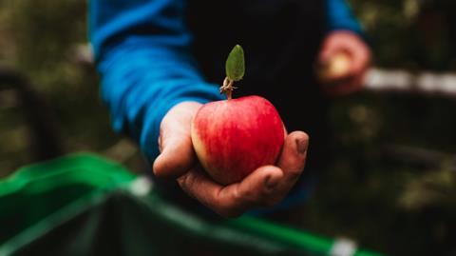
Not the pixel distance, the real one: how far is the point at 272,159 from the red apple at 237,137? Answer: 3cm or so.
Not the pixel distance, the real one: how far is the point at 199,96 from the point at 173,156? Answer: 14cm or so.
Report the depth value at the red apple at 237,137. Answer: Roughly 66cm from the viewpoint.
How far is the point at 199,96 beyond the point at 272,159 as seen from the camera? Answer: About 11cm further away.
Depth of the point at 173,156 from the viewer? Answer: Approximately 64cm.
Estimate how far from the lens the point at 299,143 is. Answer: Around 63cm.
